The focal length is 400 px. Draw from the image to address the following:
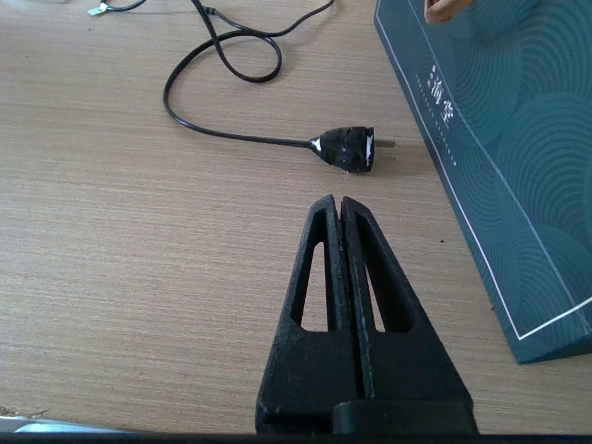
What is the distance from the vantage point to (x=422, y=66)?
0.269m

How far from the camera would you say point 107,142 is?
11.42 inches

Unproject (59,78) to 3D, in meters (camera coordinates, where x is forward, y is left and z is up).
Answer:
(0.327, 0.194, 0.118)

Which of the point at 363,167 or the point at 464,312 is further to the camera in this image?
the point at 363,167

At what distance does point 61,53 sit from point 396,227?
12.47 inches

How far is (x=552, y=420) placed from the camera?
18.6 centimetres

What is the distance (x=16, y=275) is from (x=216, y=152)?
144 mm

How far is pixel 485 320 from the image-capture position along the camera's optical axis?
0.703ft

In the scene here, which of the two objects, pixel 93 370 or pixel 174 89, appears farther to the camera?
pixel 174 89

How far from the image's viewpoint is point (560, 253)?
0.161 m

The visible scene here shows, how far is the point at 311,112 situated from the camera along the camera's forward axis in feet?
1.000

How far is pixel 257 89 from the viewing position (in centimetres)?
31.9

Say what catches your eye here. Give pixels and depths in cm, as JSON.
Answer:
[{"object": "black power plug", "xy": [348, 148], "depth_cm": 25.6}, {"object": "dark teal box", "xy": [556, 154], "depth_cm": 15.7}]

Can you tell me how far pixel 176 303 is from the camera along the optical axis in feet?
0.733

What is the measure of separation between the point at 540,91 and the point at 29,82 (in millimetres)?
361

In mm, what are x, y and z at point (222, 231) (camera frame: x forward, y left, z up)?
(248, 46, -6)

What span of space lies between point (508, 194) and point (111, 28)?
1.172 ft

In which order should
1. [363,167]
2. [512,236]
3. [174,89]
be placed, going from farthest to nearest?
[174,89], [363,167], [512,236]
